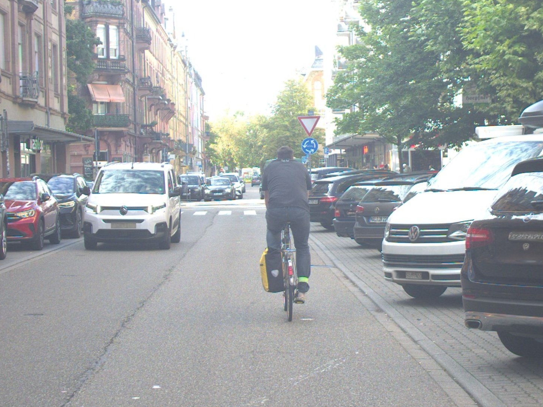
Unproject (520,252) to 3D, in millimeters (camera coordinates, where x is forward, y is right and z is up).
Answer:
(9188, 1778, -346)

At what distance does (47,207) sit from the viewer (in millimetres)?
25782

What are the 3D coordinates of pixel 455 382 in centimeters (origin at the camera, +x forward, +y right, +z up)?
(949, 135, -131)

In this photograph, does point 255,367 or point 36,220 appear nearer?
point 255,367

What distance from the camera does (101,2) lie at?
7850 cm

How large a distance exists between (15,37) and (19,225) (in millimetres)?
19998

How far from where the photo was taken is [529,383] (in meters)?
9.22

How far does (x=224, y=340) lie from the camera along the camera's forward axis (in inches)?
468

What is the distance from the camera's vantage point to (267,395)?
8851mm

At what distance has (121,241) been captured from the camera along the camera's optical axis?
86.8 feet

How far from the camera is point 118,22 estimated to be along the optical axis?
78771 millimetres

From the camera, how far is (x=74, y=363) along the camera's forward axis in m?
10.6

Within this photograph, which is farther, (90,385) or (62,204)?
(62,204)

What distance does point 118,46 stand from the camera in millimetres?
79172

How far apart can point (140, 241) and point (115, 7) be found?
5431cm

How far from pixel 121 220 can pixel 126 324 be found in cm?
1311

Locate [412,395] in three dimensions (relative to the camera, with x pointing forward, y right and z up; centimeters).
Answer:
(883, 97, -131)

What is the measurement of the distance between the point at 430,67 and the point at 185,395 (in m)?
35.1

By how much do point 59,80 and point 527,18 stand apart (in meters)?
24.4

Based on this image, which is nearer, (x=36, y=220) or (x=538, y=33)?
(x=36, y=220)

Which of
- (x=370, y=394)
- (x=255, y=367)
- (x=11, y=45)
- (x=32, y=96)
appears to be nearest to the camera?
(x=370, y=394)

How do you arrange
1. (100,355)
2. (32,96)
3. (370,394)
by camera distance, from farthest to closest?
(32,96) > (100,355) > (370,394)

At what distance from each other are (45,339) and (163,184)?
16.3m
